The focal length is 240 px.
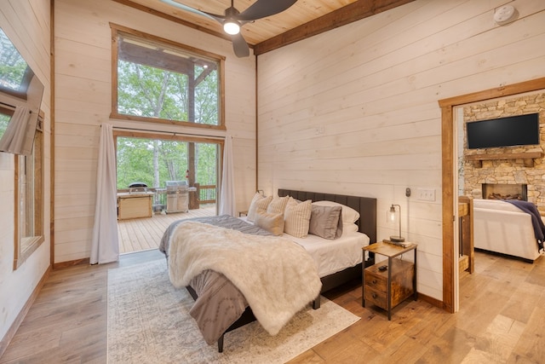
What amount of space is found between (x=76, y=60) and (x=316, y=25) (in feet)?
12.2

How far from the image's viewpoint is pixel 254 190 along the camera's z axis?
17.7ft

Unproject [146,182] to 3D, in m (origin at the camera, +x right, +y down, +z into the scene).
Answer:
(-3.96, 0.00, 7.57)

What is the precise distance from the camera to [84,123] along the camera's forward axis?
3.68m

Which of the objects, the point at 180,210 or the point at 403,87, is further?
the point at 180,210

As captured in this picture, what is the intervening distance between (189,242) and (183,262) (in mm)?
199

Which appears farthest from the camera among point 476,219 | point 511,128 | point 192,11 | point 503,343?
point 511,128

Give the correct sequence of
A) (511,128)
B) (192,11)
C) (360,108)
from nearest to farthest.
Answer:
(192,11), (360,108), (511,128)

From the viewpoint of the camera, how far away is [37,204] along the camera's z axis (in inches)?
117

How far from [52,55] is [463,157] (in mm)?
8667

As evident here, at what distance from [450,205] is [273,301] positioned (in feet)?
6.48

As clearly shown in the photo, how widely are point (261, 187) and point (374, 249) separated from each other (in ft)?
10.2

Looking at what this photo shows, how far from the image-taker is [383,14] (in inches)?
117

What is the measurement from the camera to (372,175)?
314 cm

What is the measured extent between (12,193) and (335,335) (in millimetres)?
3169

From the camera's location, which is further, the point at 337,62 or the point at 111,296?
the point at 337,62

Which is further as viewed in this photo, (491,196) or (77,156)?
(491,196)

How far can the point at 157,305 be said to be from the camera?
8.49ft

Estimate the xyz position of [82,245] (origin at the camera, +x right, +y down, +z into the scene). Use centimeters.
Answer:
(-294, 99, 373)

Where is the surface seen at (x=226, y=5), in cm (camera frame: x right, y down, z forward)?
(-71, -270, 370)

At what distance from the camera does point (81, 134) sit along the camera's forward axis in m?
3.67

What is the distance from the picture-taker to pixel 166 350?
1.93 metres

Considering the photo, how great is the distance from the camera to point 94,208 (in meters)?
3.80
